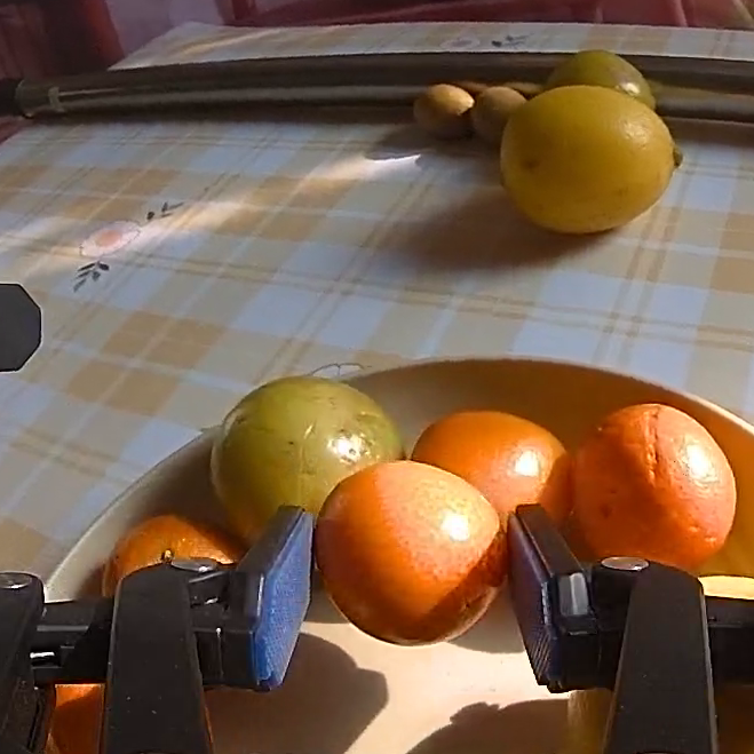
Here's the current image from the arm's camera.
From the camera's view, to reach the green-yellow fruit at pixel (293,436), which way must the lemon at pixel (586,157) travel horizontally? Left
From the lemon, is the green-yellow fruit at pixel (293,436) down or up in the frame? Down
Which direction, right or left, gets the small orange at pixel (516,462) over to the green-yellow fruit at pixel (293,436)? Left
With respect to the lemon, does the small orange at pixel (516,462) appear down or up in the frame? Down
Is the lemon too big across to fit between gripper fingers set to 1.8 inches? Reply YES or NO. YES
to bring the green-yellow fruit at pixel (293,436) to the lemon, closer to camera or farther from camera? Farther
